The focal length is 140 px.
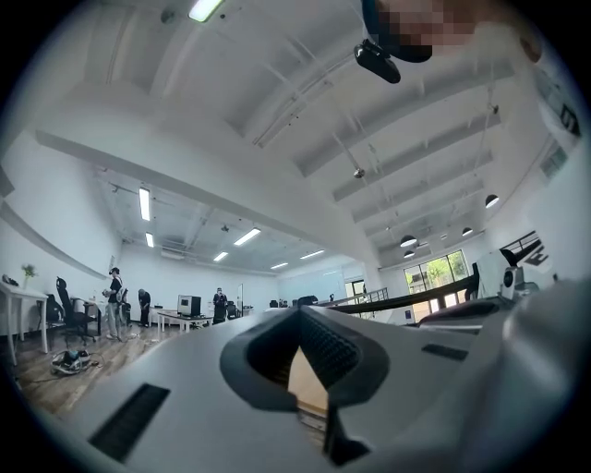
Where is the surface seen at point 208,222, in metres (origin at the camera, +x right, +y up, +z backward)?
(-2.564, 0.406, -3.645)

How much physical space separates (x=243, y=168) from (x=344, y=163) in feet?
7.444

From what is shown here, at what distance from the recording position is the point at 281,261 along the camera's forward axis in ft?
20.978

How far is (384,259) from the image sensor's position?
5806 millimetres

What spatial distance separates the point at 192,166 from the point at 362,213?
16.010 feet

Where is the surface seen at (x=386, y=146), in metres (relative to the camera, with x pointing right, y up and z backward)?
(1.977, 1.974, -2.426)

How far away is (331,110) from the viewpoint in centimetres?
174.4

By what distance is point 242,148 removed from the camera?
5.748 feet

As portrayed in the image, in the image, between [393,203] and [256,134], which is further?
[393,203]

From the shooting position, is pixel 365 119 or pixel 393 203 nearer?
pixel 365 119

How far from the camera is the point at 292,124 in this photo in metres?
1.929

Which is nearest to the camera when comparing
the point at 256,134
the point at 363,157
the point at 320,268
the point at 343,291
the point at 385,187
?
the point at 256,134

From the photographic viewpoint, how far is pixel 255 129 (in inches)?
70.73

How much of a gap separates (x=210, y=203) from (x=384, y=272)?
681.6 centimetres

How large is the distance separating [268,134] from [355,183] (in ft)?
8.551

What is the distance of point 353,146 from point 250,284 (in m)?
6.178

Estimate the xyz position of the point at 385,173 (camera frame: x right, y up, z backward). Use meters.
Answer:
(2.245, 1.589, -2.982)

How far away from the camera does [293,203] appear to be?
7.554 feet

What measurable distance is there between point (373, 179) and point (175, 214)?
5.341 meters

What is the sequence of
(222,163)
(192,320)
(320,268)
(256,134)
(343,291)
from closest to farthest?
(222,163) < (256,134) < (192,320) < (343,291) < (320,268)

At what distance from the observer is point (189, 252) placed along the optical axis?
456.7 centimetres

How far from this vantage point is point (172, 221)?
128.54 inches
